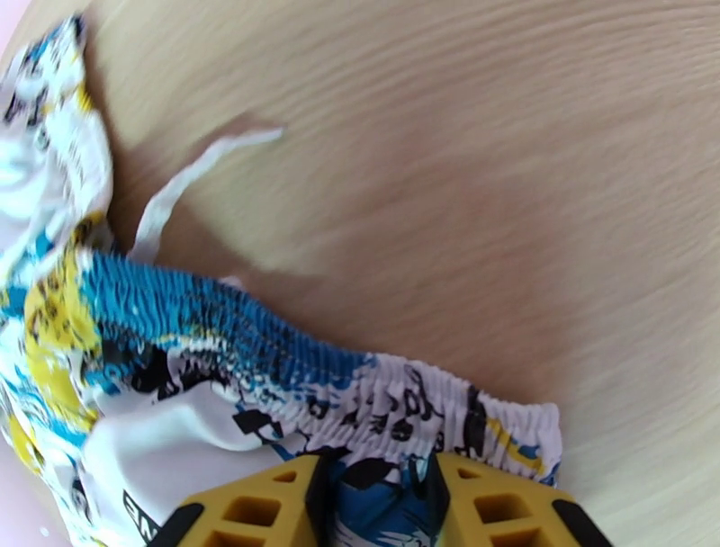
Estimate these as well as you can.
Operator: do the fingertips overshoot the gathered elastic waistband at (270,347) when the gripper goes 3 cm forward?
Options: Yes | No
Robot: Yes
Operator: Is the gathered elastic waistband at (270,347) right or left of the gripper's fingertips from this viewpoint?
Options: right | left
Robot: left
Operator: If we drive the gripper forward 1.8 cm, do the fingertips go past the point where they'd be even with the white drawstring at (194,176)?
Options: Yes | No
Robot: No
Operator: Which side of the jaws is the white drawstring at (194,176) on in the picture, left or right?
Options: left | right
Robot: left
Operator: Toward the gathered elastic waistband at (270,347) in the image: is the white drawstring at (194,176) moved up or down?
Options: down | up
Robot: down
